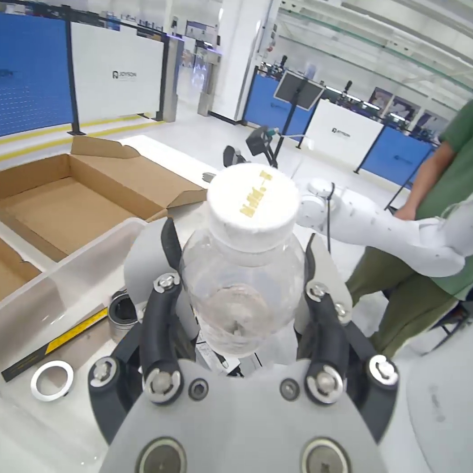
[request] Is the gripper opening of 3 inches wide enough to fit around the white cap near column 253, row 202?
[reply] Yes
[request] From the white cap near column 253, row 202, in which camera directions and by how much does the bottle near column 241, row 270 lie? Left/right, up/down, forward/back please. Report lengths in inches. Roughly is fine. Count left and up and forward as positive.
[reply] (0, -1, 0)
